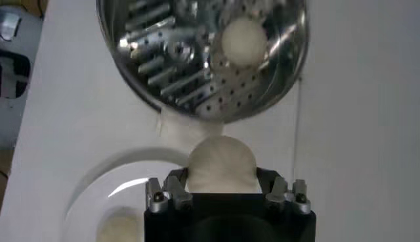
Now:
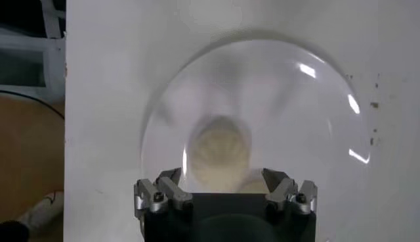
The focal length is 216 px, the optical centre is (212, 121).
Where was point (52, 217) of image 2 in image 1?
out of view
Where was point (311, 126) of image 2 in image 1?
hidden
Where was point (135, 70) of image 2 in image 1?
[65, 171]
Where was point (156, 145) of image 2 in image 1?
[72, 227]
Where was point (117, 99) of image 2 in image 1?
[48, 192]
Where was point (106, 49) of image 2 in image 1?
[46, 156]
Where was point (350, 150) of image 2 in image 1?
hidden
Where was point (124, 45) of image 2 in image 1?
[60, 154]
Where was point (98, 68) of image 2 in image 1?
[37, 169]
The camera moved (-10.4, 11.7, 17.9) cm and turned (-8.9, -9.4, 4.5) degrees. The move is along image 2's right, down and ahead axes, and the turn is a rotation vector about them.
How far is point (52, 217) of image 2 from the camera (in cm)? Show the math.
Same point in image 1: out of view, so can't triangulate
Depth ≈ 96.1 cm
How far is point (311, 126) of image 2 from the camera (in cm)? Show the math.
Same point in image 1: hidden, so can't triangulate
Depth ≈ 31.4 cm
